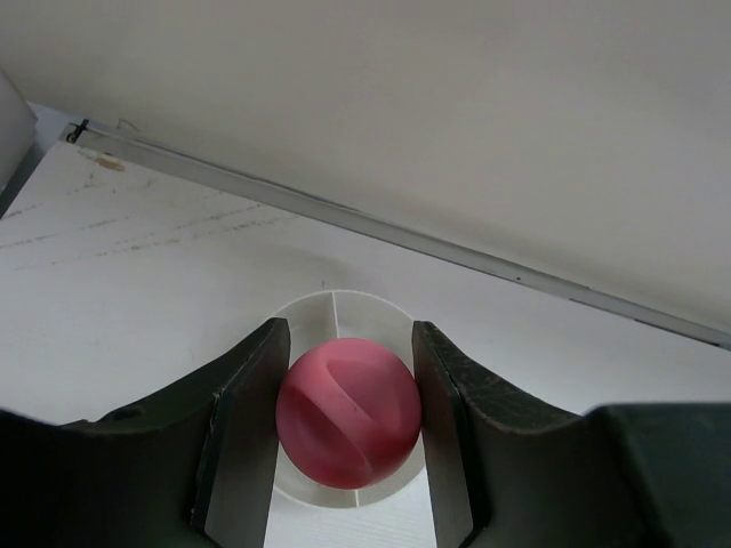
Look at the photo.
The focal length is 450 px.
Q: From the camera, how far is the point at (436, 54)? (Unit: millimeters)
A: 292
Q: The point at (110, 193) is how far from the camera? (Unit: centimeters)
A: 42.7
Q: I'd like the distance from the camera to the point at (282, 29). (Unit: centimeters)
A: 30.4
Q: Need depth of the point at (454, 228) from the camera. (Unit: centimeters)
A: 47.8
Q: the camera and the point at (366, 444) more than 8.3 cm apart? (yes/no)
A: Yes.
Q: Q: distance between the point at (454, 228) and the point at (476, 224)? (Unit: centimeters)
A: 2.8
